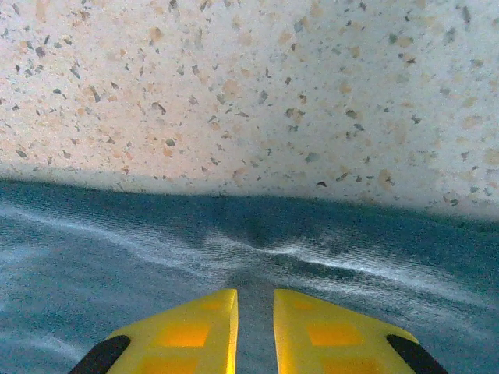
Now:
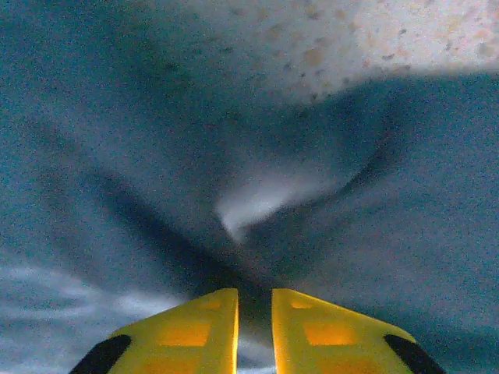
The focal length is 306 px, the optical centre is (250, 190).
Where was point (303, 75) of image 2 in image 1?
[476, 167]
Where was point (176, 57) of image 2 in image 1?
[361, 105]
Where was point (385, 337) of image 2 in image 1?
on the gripper
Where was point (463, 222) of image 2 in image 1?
out of view
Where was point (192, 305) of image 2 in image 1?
on the gripper
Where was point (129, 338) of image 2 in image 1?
on the gripper
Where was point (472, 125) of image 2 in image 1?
out of view
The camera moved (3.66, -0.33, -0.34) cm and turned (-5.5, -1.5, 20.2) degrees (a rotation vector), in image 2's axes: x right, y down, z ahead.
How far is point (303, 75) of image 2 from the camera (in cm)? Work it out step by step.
In image 1: (476, 167)
Lens distortion: small
Without the rotation = (476, 167) rotated by (5.5, 1.5, -20.2) degrees = (466, 55)
Parallax in x = 466 − 303 = 163 px
Pixels from centre = 466 − 250 = 216 px
Depth = (focal length × move right − pixels from centre × move ahead) ÷ parallax = (306 × 3.66 − 216 × (-0.34)) ÷ 163 = (1119.96 − (-73.44)) ÷ 163 = 1193.4 ÷ 163 = 7.3 cm
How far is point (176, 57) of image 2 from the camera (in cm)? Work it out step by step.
In image 1: (361, 105)
Lens distortion: small
Without the rotation = (361, 105) rotated by (5.5, 1.5, -20.2) degrees = (331, 35)
Parallax in x = 331 − 176 = 155 px
Pixels from centre = 331 − 250 = 81 px
Depth = (focal length × move right − pixels from centre × move ahead) ÷ parallax = (306 × 3.66 − 81 × (-0.34)) ÷ 155 = (1119.96 − (-27.54)) ÷ 155 = 1147.5 ÷ 155 = 7.4 cm
